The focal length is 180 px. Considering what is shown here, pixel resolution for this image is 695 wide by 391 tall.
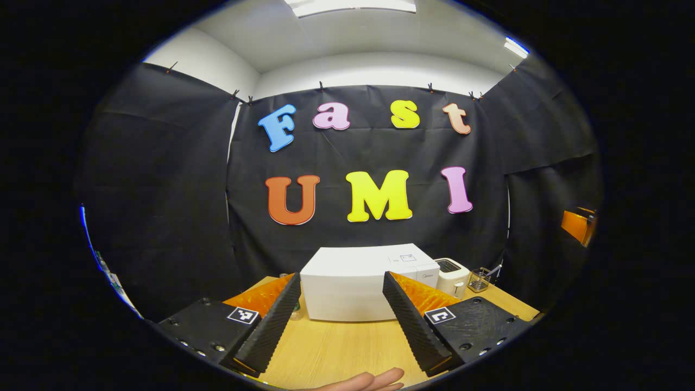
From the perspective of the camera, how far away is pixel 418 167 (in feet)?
2.946

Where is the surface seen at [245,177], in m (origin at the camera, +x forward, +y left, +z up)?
(0.900, 0.586, 0.134)

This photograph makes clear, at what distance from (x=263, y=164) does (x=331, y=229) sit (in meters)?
0.586

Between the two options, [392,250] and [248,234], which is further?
[248,234]

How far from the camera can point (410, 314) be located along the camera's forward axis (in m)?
0.075

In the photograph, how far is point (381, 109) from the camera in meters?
0.939

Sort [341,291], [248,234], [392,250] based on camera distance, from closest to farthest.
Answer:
[341,291] < [392,250] < [248,234]

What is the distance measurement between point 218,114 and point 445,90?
1.614m

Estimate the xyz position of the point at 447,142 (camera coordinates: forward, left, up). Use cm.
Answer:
(87.1, -61.8, 38.0)

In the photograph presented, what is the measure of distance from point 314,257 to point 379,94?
1.131m

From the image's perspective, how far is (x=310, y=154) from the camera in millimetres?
938

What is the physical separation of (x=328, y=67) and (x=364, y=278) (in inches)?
67.05

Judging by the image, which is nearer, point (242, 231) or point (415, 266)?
point (415, 266)

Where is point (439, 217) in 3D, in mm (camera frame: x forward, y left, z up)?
(827, -506, -123)

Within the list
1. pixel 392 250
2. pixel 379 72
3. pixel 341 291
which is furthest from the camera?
pixel 379 72

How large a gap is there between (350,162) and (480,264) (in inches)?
41.08

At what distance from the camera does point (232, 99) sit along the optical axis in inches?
32.67

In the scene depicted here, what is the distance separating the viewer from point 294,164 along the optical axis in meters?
0.935

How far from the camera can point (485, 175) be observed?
30.64 inches

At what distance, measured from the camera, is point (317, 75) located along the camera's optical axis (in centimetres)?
107.4

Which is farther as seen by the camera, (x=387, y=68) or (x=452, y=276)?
(x=387, y=68)

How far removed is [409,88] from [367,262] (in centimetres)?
125.5

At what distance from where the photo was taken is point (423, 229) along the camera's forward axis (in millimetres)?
842
